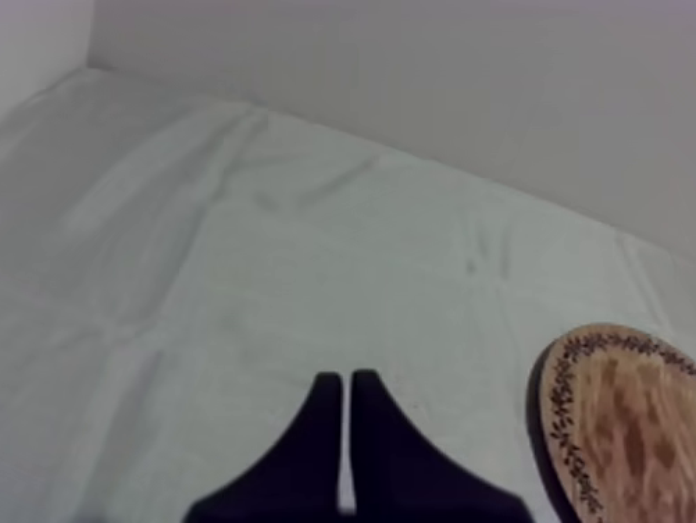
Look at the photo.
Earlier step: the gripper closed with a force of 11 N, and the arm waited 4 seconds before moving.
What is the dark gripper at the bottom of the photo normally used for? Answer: It is used to grasp and hold objects.
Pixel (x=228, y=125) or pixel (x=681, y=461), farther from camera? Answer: pixel (x=228, y=125)
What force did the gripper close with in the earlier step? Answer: 11 N
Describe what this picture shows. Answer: A dark two-fingered gripper is over a wrinkled white cloth, with a round brown object with a dark patterned border partly in view at the lower right.
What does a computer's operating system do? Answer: It manages the computer's hardware and lets other programs run.
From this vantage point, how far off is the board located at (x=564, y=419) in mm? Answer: roughly 387 mm
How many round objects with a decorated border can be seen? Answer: There is one.
